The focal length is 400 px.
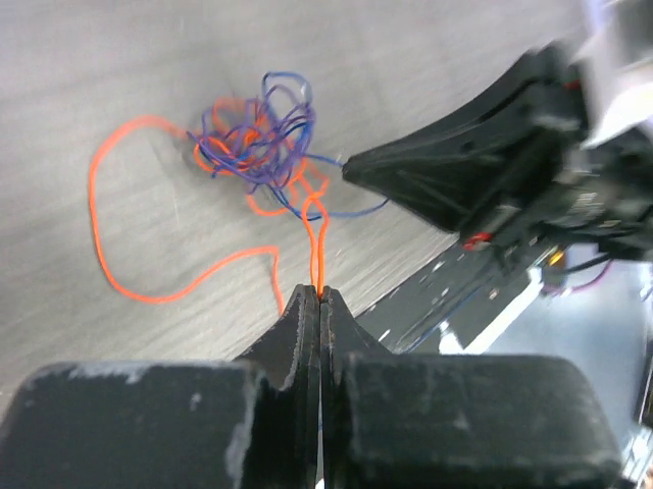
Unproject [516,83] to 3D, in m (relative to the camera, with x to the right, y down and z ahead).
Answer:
(0.091, -0.079, 0.192)

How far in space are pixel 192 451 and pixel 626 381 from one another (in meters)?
0.823

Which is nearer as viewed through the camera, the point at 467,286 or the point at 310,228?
the point at 310,228

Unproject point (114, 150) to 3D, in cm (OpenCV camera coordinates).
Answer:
(-12.9, -5.9, 24.1)

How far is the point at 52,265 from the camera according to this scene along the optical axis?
0.734ft

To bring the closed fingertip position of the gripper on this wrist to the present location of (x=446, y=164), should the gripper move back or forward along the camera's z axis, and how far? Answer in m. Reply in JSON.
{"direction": "forward", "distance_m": 0.069}

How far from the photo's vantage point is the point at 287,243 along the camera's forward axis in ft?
1.004

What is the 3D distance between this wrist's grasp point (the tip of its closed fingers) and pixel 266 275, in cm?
15.3

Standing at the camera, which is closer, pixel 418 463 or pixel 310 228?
pixel 418 463

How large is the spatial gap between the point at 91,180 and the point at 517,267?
0.437m

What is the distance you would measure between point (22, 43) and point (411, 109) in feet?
0.968

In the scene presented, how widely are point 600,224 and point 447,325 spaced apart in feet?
0.699

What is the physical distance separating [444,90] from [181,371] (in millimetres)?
428

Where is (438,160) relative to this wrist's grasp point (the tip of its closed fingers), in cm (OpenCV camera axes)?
(6.3, -6.5, 6.7)

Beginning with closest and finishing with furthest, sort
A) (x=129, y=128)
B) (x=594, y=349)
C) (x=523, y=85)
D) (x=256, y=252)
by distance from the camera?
(x=523, y=85) < (x=129, y=128) < (x=256, y=252) < (x=594, y=349)

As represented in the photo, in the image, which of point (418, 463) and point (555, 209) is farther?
point (555, 209)

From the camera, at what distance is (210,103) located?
273mm

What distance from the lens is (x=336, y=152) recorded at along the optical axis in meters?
0.331

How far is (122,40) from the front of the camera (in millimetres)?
243

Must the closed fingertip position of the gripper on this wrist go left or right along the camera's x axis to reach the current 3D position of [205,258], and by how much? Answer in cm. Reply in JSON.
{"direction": "left", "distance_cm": 7.9}

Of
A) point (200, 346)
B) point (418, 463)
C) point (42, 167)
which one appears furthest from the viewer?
point (200, 346)

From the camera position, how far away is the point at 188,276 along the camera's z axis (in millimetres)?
265

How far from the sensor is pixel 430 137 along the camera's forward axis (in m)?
0.225

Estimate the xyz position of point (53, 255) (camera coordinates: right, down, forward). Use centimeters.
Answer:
(-15.5, 0.5, 22.4)

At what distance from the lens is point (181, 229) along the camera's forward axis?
0.263m

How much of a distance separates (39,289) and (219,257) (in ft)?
0.342

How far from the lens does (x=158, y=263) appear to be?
0.837 ft
